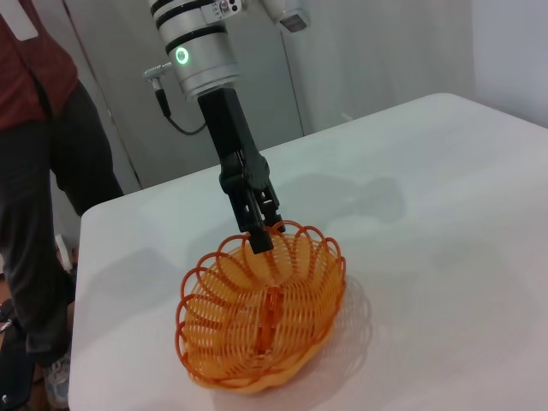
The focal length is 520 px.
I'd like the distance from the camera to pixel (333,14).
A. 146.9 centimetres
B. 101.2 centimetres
A
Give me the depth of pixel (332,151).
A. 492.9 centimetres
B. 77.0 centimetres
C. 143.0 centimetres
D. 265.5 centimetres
B
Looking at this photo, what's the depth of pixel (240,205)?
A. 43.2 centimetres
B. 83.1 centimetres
A
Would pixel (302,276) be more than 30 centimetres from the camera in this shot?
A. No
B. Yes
B
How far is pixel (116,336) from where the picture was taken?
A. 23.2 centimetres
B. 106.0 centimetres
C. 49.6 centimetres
C
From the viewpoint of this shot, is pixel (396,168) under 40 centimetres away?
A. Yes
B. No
B
